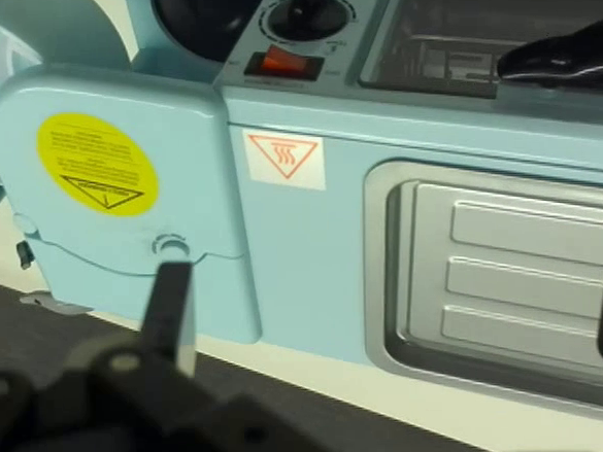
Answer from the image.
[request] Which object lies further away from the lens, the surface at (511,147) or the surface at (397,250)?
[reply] The surface at (397,250).
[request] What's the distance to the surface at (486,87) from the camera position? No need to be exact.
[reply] 11 inches.
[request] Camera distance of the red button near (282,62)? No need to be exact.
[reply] 12 inches.
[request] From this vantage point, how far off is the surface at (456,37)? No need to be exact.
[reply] 12 inches.
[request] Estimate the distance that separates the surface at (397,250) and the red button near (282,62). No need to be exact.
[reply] 4 inches.
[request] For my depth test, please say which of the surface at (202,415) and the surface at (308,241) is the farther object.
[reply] The surface at (308,241).
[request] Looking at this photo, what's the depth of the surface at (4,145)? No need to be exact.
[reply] 14 inches.
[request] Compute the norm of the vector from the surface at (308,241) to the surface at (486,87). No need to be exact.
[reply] 4 inches.
